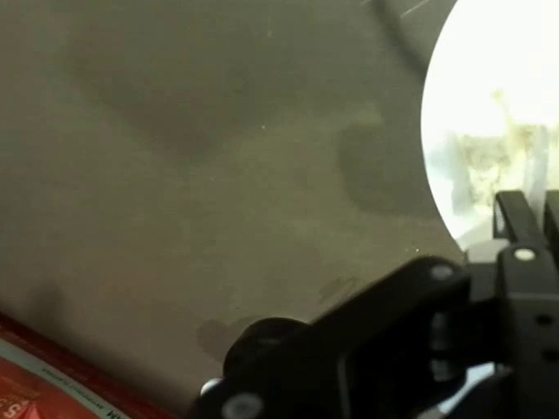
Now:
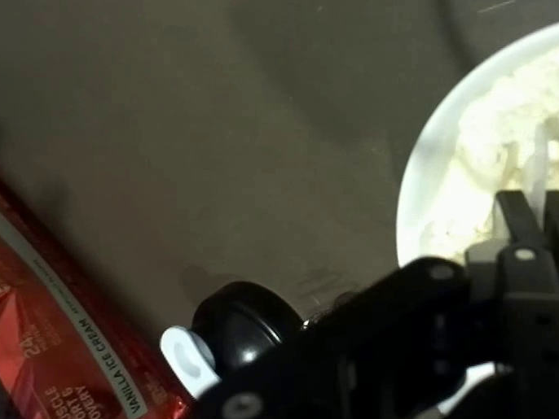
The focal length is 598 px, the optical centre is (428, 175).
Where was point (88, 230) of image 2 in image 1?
[89, 324]
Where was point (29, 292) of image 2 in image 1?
[48, 401]
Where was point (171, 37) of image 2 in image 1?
[128, 105]
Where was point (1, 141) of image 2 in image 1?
out of view
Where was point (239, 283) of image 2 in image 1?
[259, 322]
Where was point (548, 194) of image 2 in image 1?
moved
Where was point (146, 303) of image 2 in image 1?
[172, 377]
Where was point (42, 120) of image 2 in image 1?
[13, 229]
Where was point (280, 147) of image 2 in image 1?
[265, 177]
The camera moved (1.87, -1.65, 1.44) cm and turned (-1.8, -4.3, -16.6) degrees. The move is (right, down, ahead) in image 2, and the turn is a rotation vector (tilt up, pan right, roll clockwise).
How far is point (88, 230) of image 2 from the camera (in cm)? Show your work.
Same point in image 1: (89, 324)
Lens distortion: small
With the camera's turn undone = (89, 324) rotated by (1.8, 4.3, 16.6) degrees = (123, 207)
Disparity in x = 123 - 88 = 35 px
Pixels from centre = 123 - 428 = -305 px
Depth = (focal length · move right - pixels from centre · move ahead) / disparity = (598 · 1.87 - (-305) · 1.44) / 35 = (1118.26 - (-439.2)) / 35 = 1557.46 / 35 = 44.5 cm
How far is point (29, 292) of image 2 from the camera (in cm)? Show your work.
Same point in image 1: (48, 401)
Lens distortion: small
With the camera's turn undone = (48, 401) rotated by (1.8, 4.3, 16.6) degrees = (68, 265)
Disparity in x = 68 - 29 = 39 px
Pixels from centre = 68 - 428 = -360 px
Depth = (focal length · move right - pixels from centre · move ahead) / disparity = (598 · 1.87 - (-360) · 1.44) / 39 = (1118.26 - (-518.4)) / 39 = 1636.66 / 39 = 42.0 cm
